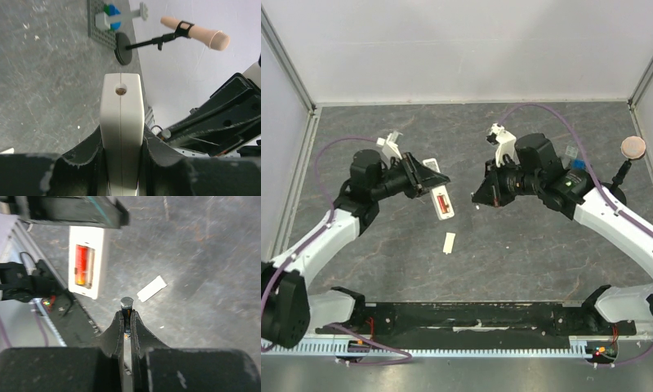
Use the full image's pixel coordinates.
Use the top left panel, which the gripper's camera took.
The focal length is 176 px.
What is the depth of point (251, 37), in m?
0.63
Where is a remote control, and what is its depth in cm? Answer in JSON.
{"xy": [121, 102], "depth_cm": 8.2}
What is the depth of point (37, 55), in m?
0.32
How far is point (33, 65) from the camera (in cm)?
30.8
